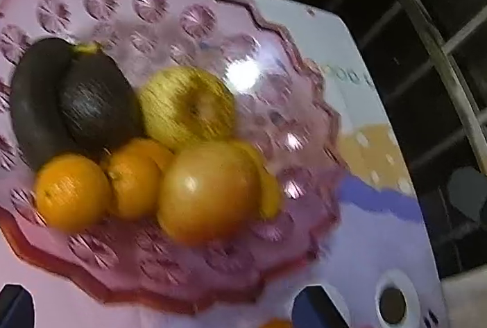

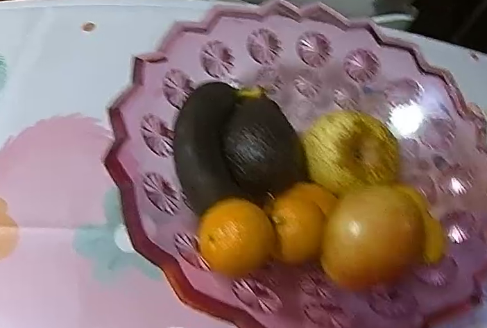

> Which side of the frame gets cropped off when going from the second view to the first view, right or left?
Left.
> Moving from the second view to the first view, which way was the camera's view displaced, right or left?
Right.
